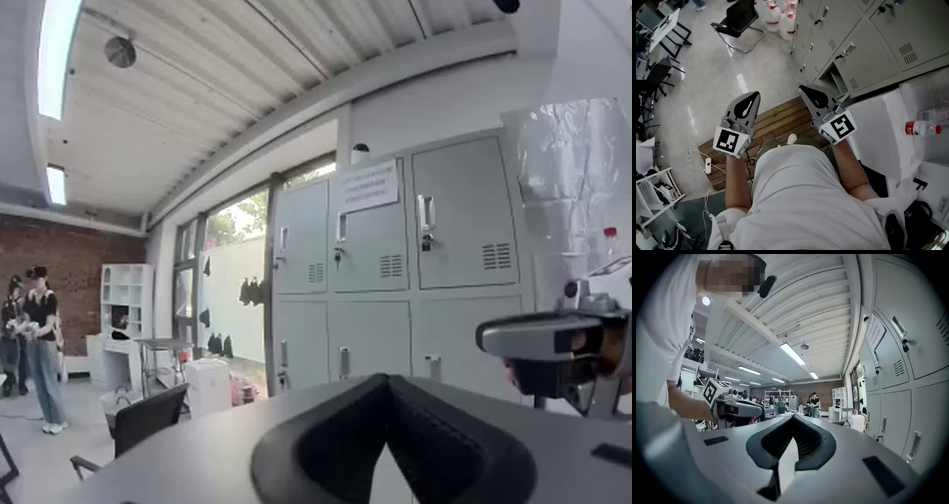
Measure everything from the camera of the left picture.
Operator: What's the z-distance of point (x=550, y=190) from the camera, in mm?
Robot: 432
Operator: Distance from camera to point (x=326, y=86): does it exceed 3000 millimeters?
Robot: Nope.
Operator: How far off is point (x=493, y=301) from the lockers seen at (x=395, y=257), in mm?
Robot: 295
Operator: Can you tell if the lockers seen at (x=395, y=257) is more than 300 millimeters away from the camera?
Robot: Yep.
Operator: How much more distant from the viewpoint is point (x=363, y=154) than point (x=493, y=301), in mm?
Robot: 378
